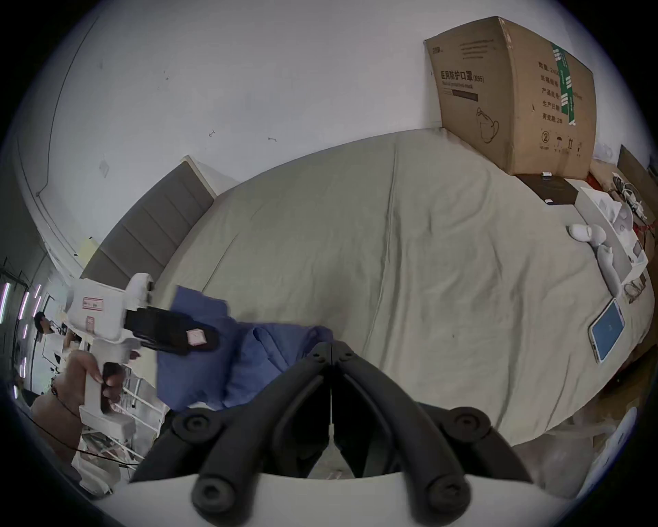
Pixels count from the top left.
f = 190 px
Taking depth into account, what's the distance between the spot at pixel column 415, row 344 and the spot at pixel column 290, row 278?
[a] 526 mm
[b] 268 mm
[c] 1032 mm
[d] 2026 mm
Answer: [b] 268 mm
what is distance of the spot at pixel column 177, row 145 to the camera
[a] 522 mm
[b] 884 mm
Answer: [b] 884 mm
From where the camera stands, is the spot at pixel column 290, row 278 or the spot at pixel column 315, row 94 closer?
[a] the spot at pixel column 290, row 278
[b] the spot at pixel column 315, row 94
Answer: [a] the spot at pixel column 290, row 278
Give the depth of the spot at pixel column 415, row 344 relative to the camera.
[a] 234 mm
[b] 475 mm
[c] 115 mm
Answer: [a] 234 mm
I'd like to know the distance between the spot at pixel column 464, row 136 and the spot at pixel column 382, row 242.
[a] 1218 mm
[b] 714 mm
[c] 418 mm
Answer: [b] 714 mm
For this image, determine the depth of the spot at pixel column 382, row 242.
[a] 705 mm
[b] 372 mm
[c] 2536 mm
[d] 1337 mm
Answer: [b] 372 mm
